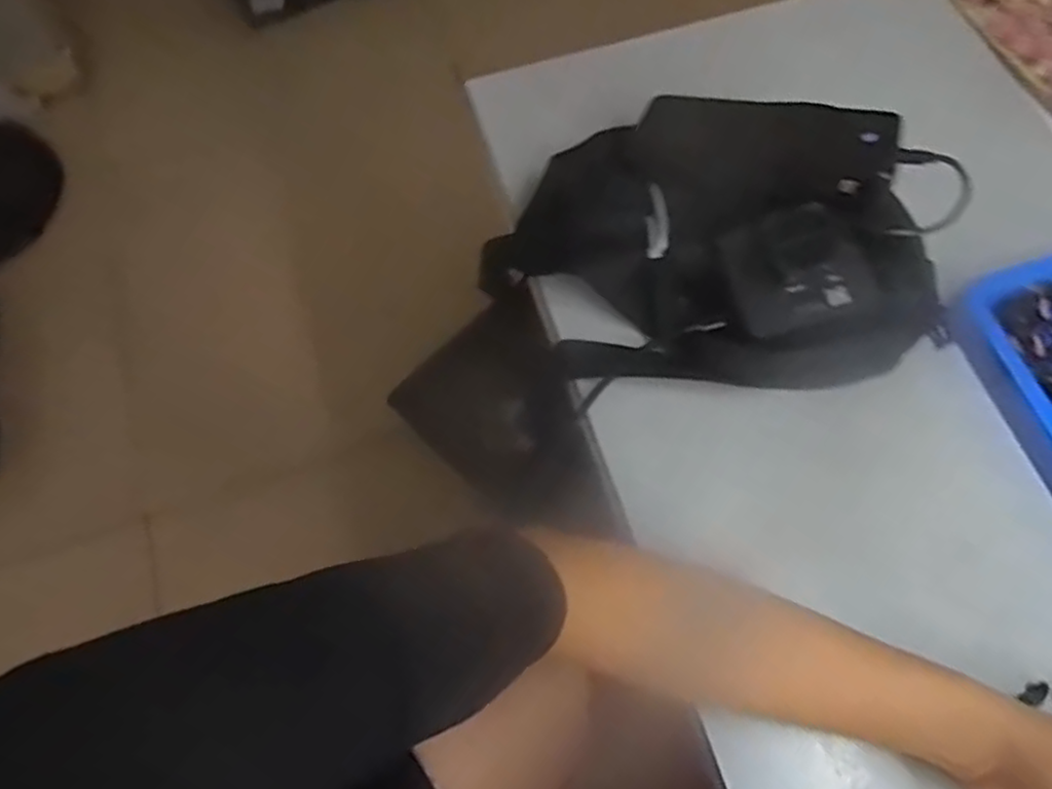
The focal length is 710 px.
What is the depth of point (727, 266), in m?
0.408
